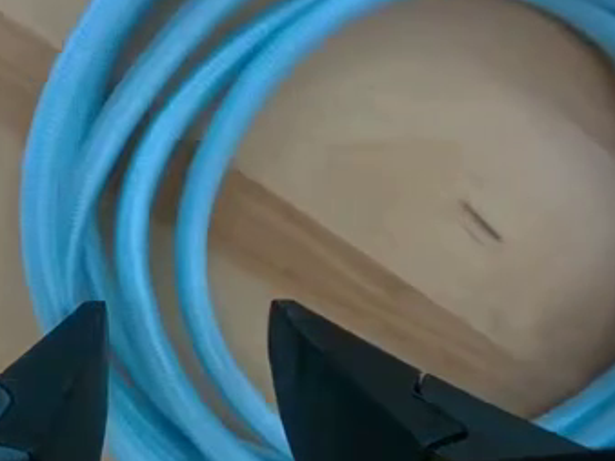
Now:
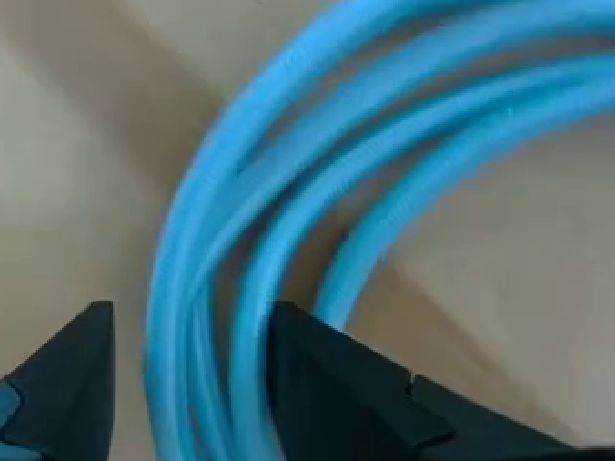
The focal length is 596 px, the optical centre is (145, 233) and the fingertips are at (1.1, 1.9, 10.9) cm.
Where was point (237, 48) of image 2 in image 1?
out of view
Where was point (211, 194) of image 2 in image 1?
[64, 137]
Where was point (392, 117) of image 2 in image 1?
[226, 36]
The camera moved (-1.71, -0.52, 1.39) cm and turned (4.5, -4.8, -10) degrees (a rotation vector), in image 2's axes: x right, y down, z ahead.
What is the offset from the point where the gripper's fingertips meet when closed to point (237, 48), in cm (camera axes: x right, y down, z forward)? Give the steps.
Same point in image 1: out of view, so can't triangulate
Estimated depth ≈ 10.7 cm
Right of the camera = (x - centre x) × depth / focal length = (237 - 145) × 10.7 / 596 = 1.7 cm
Down from the camera = (y - centre y) × depth / focal length = (48 - 233) × 10.7 / 596 = -3.3 cm
From the fingertips = (right, down, depth) - fingertips = (1.7, -3.3, 10.7) - (1.1, 1.9, 10.9) = (0.6, -5.2, -0.2) cm
Between the fingers? no
